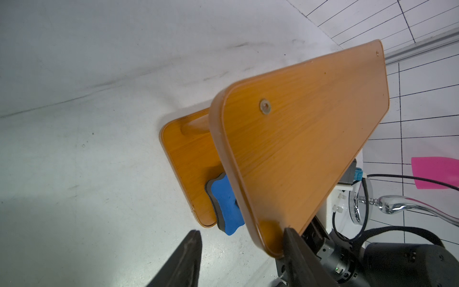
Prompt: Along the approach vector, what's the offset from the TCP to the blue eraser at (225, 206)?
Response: 8.2 cm forward.

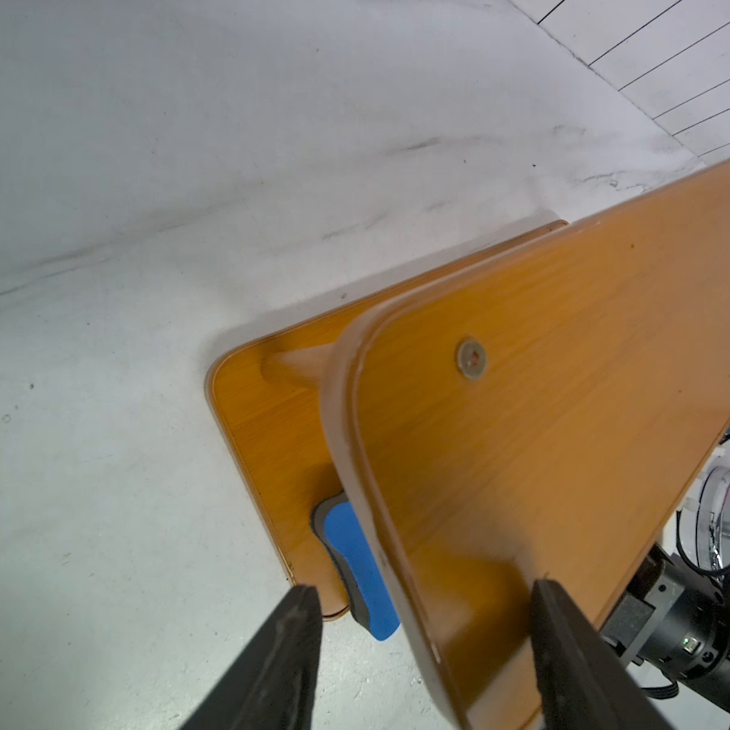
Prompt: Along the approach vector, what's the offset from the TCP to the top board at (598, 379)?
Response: 3.8 cm forward.

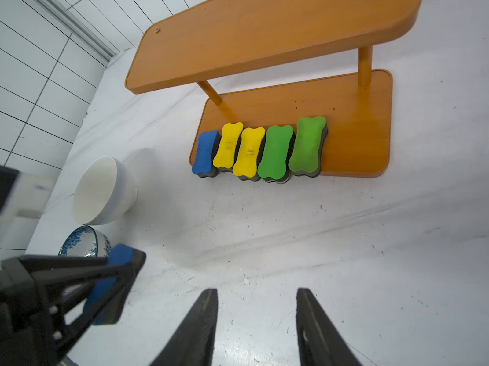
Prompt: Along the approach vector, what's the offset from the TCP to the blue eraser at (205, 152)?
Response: 24.5 cm forward.

